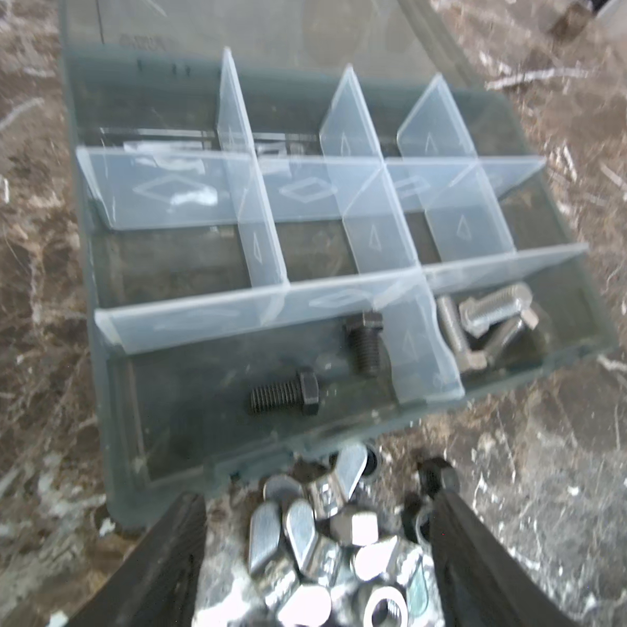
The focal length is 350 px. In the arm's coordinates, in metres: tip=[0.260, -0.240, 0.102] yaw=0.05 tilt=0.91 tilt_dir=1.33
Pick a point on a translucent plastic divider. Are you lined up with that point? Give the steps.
Translucent plastic divider: pixel (433, 134)
Spot straight below the gripper: (246, 495)
Gap right in the picture ≈ 0.107 m
Gap up in the picture ≈ 0.215 m
Picture right, in the arm's axes = (cos(yaw), sin(yaw)) = (cos(0.05), sin(0.05)) = (0.999, 0.050)
Picture up, in the arm's axes = (-sin(yaw), cos(yaw)) = (-0.050, 0.999)
Move = gap right × picture right + gap up × picture up = 0.107 × (0.999, 0.050) + 0.215 × (-0.050, 0.999) = (0.096, 0.220) m
Goal = tip + move = (0.260, -0.240) + (0.096, 0.220) = (0.356, -0.020) m
Length of the move = √(0.096² + 0.220²) = 0.240 m
Lined up (within 0.02 m)? 0.240 ≥ 0.02, so no
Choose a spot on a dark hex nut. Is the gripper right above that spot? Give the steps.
Dark hex nut: pixel (437, 473)
Spot straight below the gripper: (246, 495)
Gap right in the picture ≈ 0.100 m
Gap up in the picture ≈ 0.009 m
Picture right, in the arm's axes = (cos(yaw), sin(yaw)) = (cos(0.05), sin(0.05)) = (0.999, 0.050)
Picture up, in the arm's axes = (-sin(yaw), cos(yaw)) = (-0.050, 0.999)
Move = gap right × picture right + gap up × picture up = 0.100 × (0.999, 0.050) + 0.009 × (-0.050, 0.999) = (0.099, 0.014) m
Goal = tip + move = (0.260, -0.240) + (0.099, 0.014) = (0.359, -0.226) m
Length of the move = √(0.099² + 0.014²) = 0.100 m
Lined up (within 0.02 m)? 0.100 ≥ 0.02, so no
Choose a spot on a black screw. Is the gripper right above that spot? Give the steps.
Black screw: pixel (294, 393)
Spot straight below the gripper: (246, 495)
Gap right in the picture ≈ 0.016 m
Gap up in the picture ≈ 0.045 m
Picture right, in the arm's axes = (cos(yaw), sin(yaw)) = (cos(0.05), sin(0.05)) = (0.999, 0.050)
Picture up, in the arm's axes = (-sin(yaw), cos(yaw)) = (-0.050, 0.999)
Move = gap right × picture right + gap up × picture up = 0.016 × (0.999, 0.050) + 0.045 × (-0.050, 0.999) = (0.014, 0.046) m
Goal = tip + move = (0.260, -0.240) + (0.014, 0.046) = (0.274, -0.194) m
Length of the move = √(0.014² + 0.046²) = 0.048 m
Lined up (within 0.02 m)? 0.048 ≥ 0.02, so no
